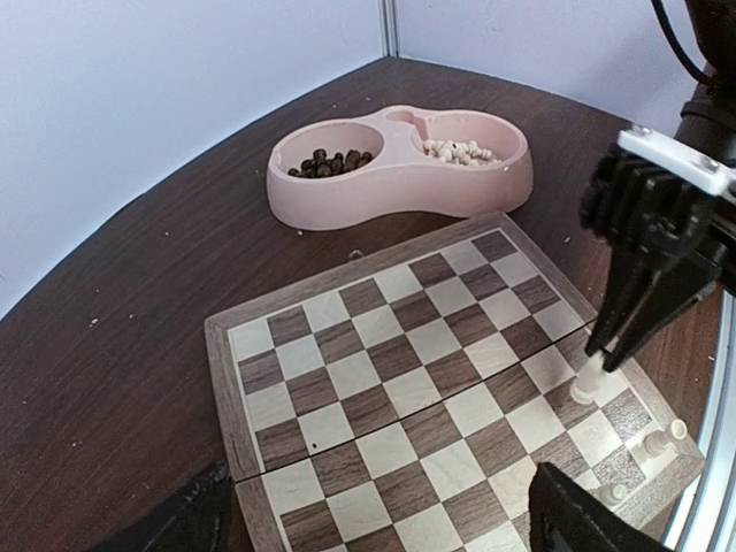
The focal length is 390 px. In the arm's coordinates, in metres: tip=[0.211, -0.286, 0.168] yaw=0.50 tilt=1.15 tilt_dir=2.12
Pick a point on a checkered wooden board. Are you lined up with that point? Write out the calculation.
Checkered wooden board: pixel (395, 401)
Spot straight below the gripper: (404, 532)
Offset right in the picture ~ -0.005 m
Offset up in the picture ~ 0.083 m
Picture right, in the arm's axes = (cos(yaw), sin(yaw)) = (cos(0.50), sin(0.50)) = (0.878, 0.479)
Picture up, in the arm's axes = (-sin(yaw), cos(yaw)) = (-0.479, 0.878)
Move = offset right * picture right + offset up * picture up = -0.005 * (0.878, 0.479) + 0.083 * (-0.479, 0.878) = (-0.044, 0.070) m
Target = tip + move = (0.211, -0.286) + (-0.044, 0.070) = (0.167, -0.216) m
Distance to move = sqrt((-0.044)**2 + 0.070**2) = 0.083 m
Lined up (within 0.02 m)? 0.083 >= 0.02, so no
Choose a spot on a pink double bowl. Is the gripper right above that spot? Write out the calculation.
Pink double bowl: pixel (403, 178)
Spot straight below the gripper: (404, 532)
Offset right in the picture ~ 0.008 m
Offset up in the picture ~ 0.307 m
Picture right, in the arm's axes = (cos(yaw), sin(yaw)) = (cos(0.50), sin(0.50)) = (0.878, 0.479)
Picture up, in the arm's axes = (-sin(yaw), cos(yaw)) = (-0.479, 0.878)
Move = offset right * picture right + offset up * picture up = 0.008 * (0.878, 0.479) + 0.307 * (-0.479, 0.878) = (-0.140, 0.273) m
Target = tip + move = (0.211, -0.286) + (-0.140, 0.273) = (0.071, -0.013) m
Distance to move = sqrt((-0.140)**2 + 0.273**2) = 0.307 m
Lined up (within 0.02 m)? 0.307 >= 0.02, so no
